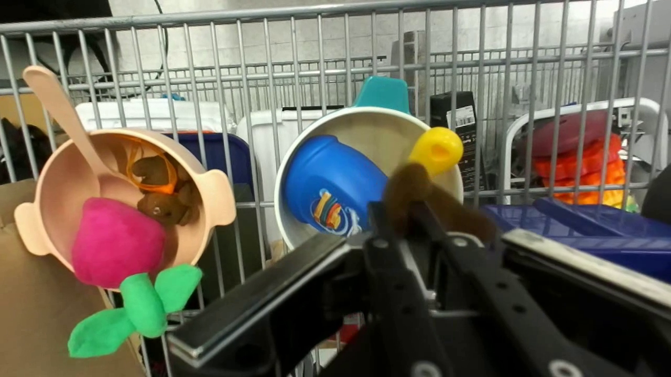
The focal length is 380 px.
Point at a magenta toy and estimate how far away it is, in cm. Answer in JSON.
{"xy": [118, 244], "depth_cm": 26.3}
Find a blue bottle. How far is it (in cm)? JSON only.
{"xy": [329, 183], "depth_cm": 24.3}
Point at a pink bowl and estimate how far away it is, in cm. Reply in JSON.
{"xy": [220, 202], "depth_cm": 25.8}
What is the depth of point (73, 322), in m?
0.302
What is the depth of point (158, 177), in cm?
28.0
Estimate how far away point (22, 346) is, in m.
0.261
